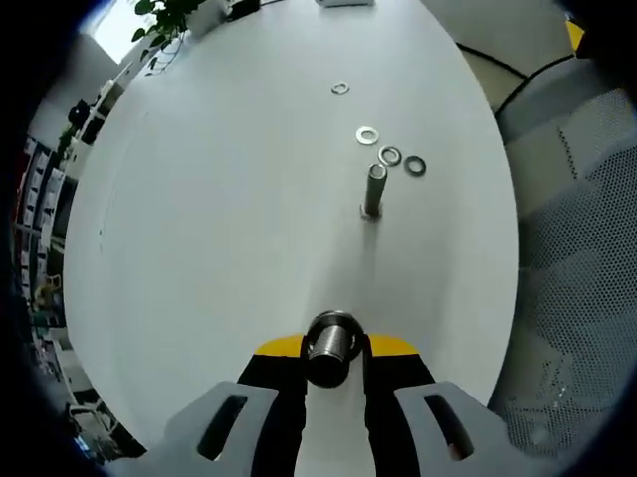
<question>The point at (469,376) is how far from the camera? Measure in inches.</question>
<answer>~5.0 inches</answer>
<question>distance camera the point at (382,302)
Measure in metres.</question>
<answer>~0.149 metres</answer>
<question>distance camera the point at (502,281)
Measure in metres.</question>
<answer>~0.136 metres</answer>
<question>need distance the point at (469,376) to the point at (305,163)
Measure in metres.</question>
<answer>~0.241 metres</answer>
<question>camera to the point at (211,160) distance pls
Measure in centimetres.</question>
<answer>~19.1 centimetres</answer>
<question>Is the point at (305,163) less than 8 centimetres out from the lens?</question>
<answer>no</answer>
